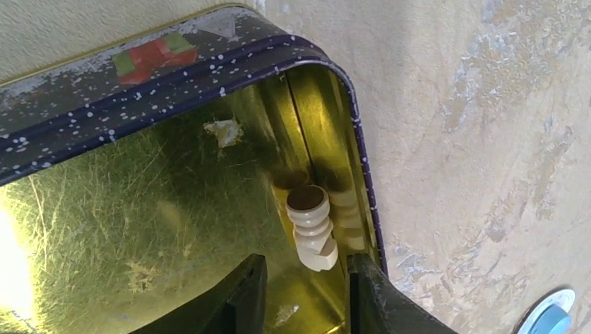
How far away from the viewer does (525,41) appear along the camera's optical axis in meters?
0.19

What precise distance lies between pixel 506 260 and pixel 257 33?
253mm

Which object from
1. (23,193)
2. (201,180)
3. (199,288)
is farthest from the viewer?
(199,288)

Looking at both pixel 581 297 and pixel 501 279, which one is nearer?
pixel 501 279

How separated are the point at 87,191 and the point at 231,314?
0.08 m

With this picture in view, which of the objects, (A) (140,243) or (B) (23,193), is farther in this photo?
(A) (140,243)

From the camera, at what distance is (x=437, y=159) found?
0.668 feet

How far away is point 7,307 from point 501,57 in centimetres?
21.6

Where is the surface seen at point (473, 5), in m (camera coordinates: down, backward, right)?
(-0.065, -0.169, 0.071)

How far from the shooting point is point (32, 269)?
0.481ft

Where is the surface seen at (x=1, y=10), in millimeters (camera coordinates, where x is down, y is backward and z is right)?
(-38, -115, -72)

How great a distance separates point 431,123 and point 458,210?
0.215 ft

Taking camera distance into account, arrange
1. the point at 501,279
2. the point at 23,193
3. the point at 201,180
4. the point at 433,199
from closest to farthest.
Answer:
the point at 23,193 < the point at 201,180 < the point at 433,199 < the point at 501,279

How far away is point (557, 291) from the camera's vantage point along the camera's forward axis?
34.4 cm

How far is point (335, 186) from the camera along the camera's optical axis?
0.15m

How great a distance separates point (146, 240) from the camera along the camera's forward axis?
6.22 inches

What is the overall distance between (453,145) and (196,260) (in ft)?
0.42

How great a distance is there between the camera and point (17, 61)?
12.1cm

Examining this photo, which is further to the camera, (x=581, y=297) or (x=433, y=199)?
(x=581, y=297)

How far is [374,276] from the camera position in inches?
4.54

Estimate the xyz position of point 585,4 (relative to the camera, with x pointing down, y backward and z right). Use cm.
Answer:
(-7.7, -19.3, 13.7)

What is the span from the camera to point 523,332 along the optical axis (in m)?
0.35
